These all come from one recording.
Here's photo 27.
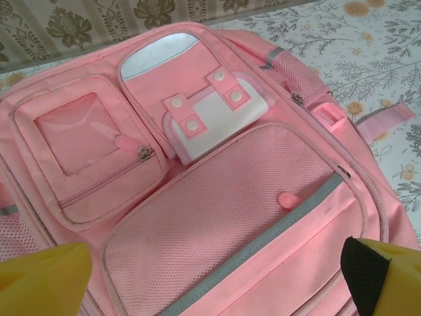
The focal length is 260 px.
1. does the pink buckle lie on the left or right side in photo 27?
right
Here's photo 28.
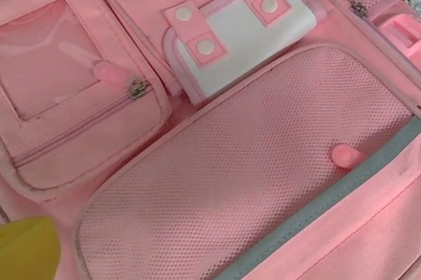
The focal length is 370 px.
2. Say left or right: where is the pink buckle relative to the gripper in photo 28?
right
